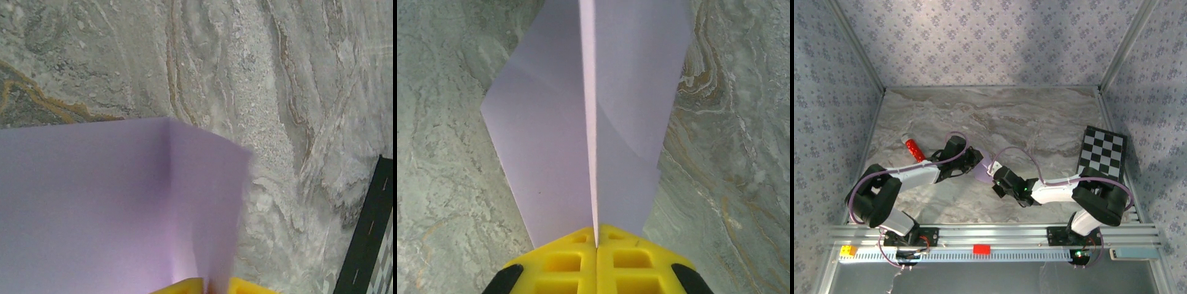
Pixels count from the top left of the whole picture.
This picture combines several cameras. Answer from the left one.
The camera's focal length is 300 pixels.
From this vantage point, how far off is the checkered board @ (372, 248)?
About 43.4 cm from the camera.
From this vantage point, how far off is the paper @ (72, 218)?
About 12.0 cm from the camera.
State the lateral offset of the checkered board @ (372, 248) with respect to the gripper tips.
Maybe 24.0 cm to the right.
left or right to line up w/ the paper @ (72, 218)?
From what I can see, left.
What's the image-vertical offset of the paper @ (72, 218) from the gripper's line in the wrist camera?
The paper @ (72, 218) is 0.6 cm up.
